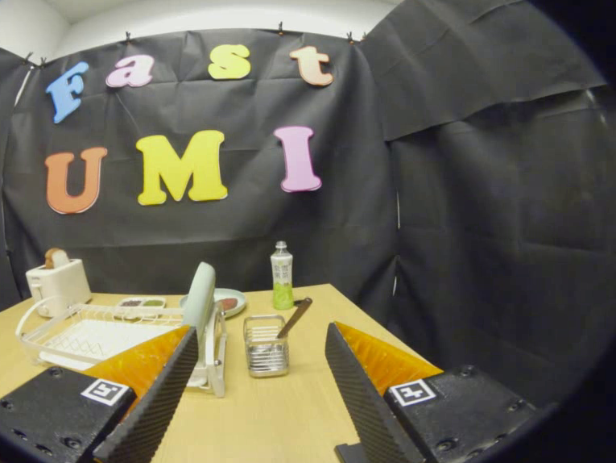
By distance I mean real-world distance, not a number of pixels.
Calculate the distance from pixel (474, 236) to pixel (236, 338). Use a full sentence. -> The estimated distance from pixel (236, 338) to pixel (474, 236) is 0.772 meters.
What's farther from the viewpoint: pixel (236, 338) or pixel (332, 99)? Use a full sentence. -> Measured from the camera, the farther of pixel (236, 338) and pixel (332, 99) is pixel (332, 99).
is pixel (140, 157) nearer to camera compared to pixel (323, 72) -> Yes.
For this image, is pixel (439, 105) less than 2 meters away from the camera? -> Yes.
From where the camera sits, does pixel (474, 236) lie nearer than pixel (357, 335)? -> No.
Measure how far pixel (439, 105) and pixel (332, 99) are from each other. Use a full sentence. -> Measured point to point, pixel (439, 105) and pixel (332, 99) are 0.480 meters apart.
Judging from the image, how far is pixel (323, 72) from pixel (140, 157)? Use a full sentence. -> The vector from pixel (323, 72) to pixel (140, 157) has a length of 0.928 meters.
